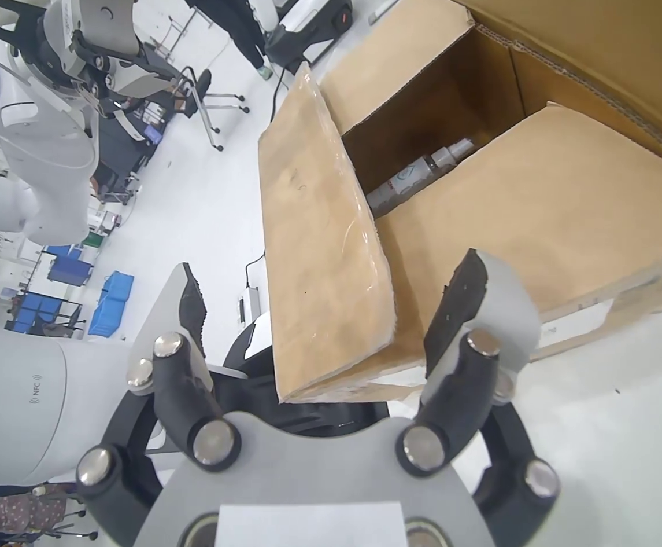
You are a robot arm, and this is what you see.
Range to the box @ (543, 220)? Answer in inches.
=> 5.2 inches
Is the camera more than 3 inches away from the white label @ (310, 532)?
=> No
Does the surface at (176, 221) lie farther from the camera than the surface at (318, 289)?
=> Yes
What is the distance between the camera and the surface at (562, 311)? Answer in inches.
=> 4.8 inches
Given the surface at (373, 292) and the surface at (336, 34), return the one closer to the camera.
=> The surface at (373, 292)
